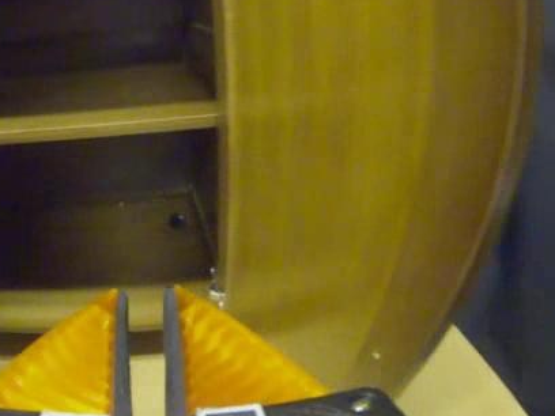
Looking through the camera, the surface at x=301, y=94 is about 8.3 inches away.
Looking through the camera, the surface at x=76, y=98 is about 14.6 inches away.
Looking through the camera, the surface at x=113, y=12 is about 20.1 inches away.
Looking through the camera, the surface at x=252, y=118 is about 11.0 inches away.
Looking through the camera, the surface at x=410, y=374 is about 6.4 inches away.
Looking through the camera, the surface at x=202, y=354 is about 4.4 inches away.
